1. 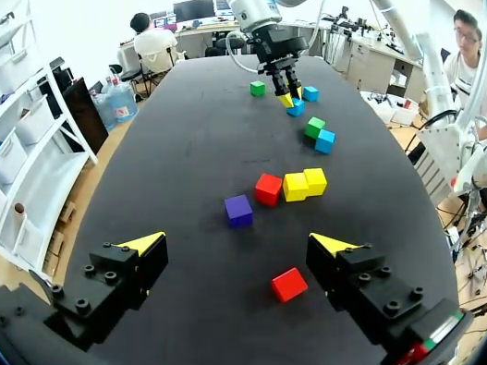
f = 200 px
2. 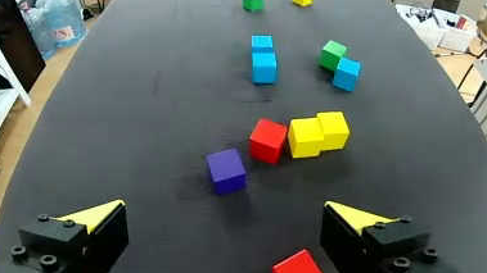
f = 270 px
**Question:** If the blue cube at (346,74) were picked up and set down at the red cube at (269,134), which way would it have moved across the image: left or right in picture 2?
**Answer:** left

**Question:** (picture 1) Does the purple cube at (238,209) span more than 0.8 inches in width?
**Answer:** Yes

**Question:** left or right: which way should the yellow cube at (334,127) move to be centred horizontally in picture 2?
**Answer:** left

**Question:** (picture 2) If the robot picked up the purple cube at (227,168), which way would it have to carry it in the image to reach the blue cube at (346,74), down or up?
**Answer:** up

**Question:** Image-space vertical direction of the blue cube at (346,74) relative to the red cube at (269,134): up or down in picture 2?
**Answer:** up

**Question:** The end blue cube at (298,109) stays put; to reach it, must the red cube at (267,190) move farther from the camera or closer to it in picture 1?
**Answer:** farther

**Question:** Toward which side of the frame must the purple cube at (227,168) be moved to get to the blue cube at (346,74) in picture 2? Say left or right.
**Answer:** right

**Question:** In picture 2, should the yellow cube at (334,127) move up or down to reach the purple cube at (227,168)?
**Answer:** down

